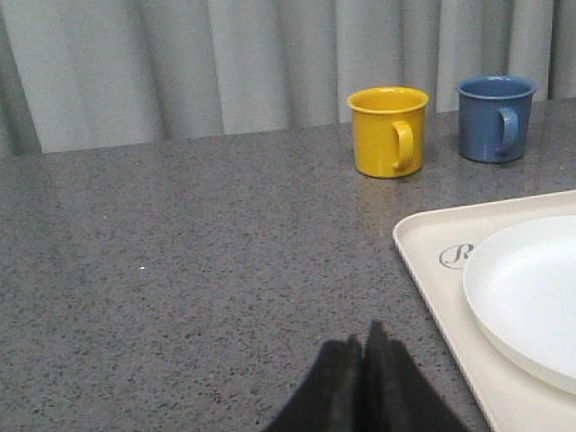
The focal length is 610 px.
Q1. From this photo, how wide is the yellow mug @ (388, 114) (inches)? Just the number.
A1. 2.6

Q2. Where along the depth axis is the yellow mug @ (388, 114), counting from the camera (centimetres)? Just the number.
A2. 55.0

